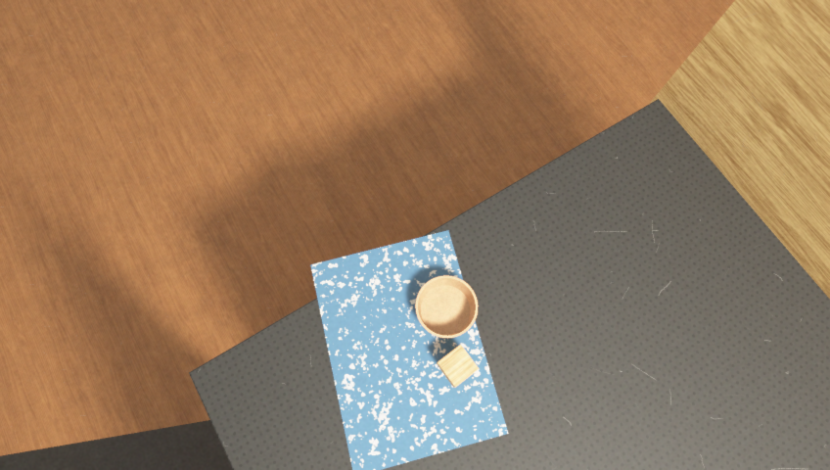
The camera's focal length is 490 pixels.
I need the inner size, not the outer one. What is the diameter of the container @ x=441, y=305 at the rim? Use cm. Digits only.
7.7
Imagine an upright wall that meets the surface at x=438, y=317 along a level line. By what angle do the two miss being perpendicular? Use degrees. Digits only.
0
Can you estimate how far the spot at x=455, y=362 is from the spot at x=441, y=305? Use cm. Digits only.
8.6
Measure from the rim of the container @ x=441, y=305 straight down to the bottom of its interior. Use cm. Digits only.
3.1
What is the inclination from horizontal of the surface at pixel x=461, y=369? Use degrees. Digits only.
0
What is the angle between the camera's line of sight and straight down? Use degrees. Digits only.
17
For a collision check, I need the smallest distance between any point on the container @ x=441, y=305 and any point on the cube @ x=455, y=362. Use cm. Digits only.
1.1
